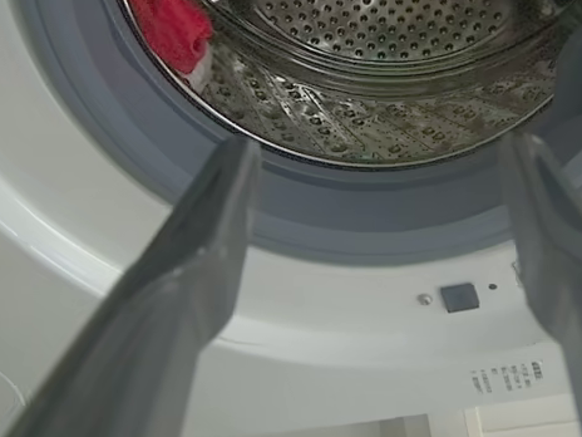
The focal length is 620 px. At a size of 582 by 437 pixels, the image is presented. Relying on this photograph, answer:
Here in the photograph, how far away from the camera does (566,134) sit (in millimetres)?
344

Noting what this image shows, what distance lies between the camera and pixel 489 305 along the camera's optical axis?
41.5 centimetres

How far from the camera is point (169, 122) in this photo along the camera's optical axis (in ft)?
1.322

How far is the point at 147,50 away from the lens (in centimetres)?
42.0

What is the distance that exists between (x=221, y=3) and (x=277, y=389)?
44.7 cm

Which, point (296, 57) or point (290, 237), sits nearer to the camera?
point (290, 237)

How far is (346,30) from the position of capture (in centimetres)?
69.9

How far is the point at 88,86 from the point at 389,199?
0.638 feet

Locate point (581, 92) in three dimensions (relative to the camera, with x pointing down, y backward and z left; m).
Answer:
(-0.073, -0.342, -0.171)

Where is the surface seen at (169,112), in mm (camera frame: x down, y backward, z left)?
(-69, -412, 78)

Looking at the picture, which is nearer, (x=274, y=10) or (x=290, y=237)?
(x=290, y=237)

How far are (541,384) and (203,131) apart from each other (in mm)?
291

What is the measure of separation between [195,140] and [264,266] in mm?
94

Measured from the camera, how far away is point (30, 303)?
45.2 cm

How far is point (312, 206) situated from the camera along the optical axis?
41.1 cm

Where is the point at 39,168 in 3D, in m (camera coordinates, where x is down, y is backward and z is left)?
(-0.031, -0.399, 0.150)

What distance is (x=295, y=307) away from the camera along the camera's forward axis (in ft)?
1.466

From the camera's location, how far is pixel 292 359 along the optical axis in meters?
0.449

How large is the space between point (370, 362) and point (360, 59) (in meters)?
0.395

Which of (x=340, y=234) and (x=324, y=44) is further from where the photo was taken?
(x=324, y=44)

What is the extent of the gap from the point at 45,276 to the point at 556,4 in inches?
21.84
